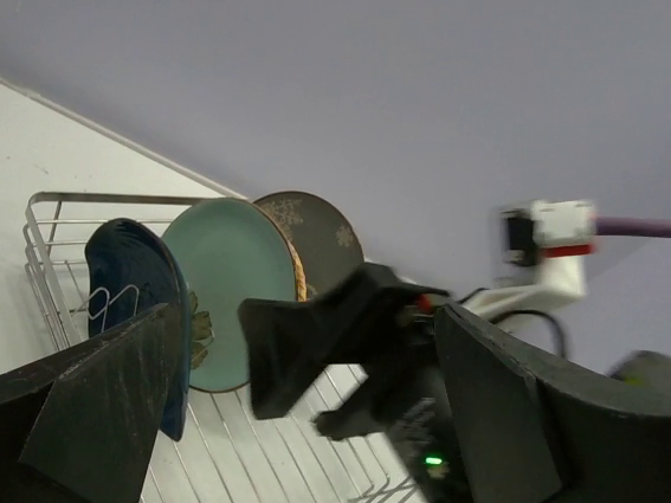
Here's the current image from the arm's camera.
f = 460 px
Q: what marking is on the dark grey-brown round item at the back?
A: It has pale snowflake-like designs near its edge.
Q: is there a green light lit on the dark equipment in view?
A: yes, a small one
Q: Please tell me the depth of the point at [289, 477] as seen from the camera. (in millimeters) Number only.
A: 505
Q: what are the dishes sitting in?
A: a metal wire dish rack
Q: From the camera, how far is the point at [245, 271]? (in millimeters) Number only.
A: 475
